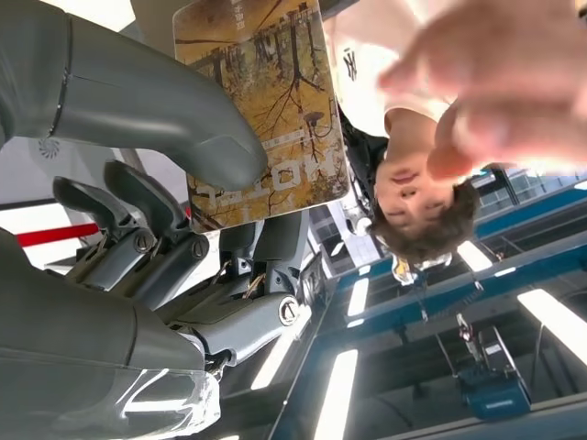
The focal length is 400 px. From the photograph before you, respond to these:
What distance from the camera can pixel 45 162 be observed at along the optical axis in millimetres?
1380

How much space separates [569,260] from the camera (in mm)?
3920

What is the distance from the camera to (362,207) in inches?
78.76

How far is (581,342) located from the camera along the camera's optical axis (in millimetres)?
2539

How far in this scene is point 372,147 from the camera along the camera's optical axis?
207.4 centimetres

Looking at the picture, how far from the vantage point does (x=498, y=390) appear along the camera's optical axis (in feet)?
6.491

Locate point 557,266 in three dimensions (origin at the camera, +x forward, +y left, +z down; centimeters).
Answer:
(394.7, -248.6, 44.2)

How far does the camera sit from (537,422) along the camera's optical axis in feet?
6.553

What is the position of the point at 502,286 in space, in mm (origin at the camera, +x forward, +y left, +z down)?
(4055, -2040, 658)

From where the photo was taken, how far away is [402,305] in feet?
13.938

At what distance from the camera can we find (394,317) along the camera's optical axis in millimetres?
4289

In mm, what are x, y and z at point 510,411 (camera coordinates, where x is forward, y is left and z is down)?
(1984, -1044, 928)
